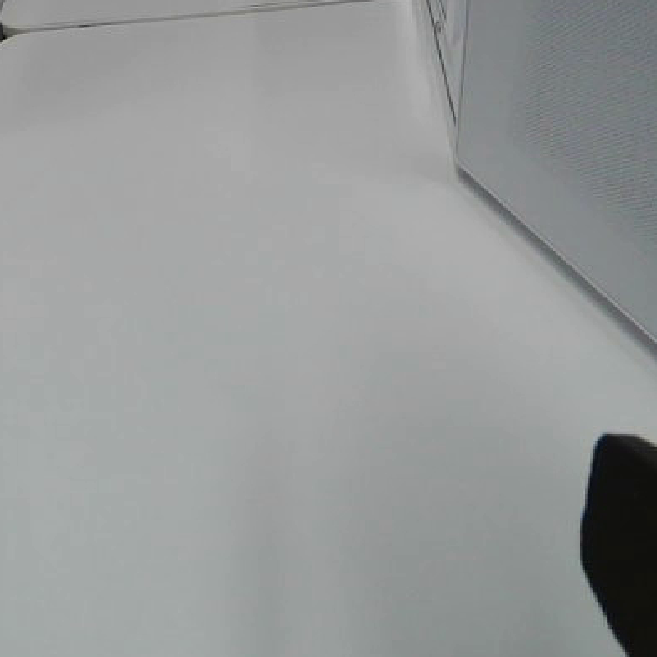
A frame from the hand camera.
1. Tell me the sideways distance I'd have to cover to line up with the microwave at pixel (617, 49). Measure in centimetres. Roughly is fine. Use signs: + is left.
-16
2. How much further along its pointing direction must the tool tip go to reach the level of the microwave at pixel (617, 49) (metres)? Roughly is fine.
0.27
